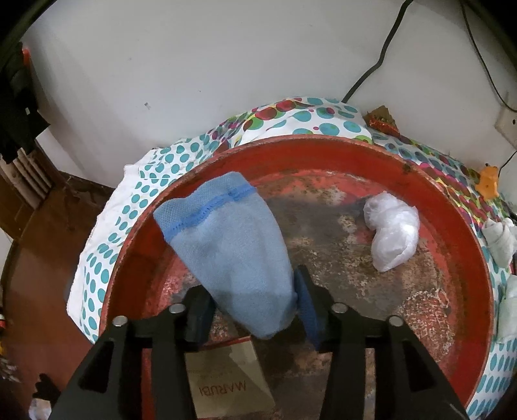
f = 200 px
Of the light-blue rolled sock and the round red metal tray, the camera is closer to the light-blue rolled sock.
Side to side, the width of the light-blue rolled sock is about 5 centimetres.
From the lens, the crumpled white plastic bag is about 12 centimetres away.
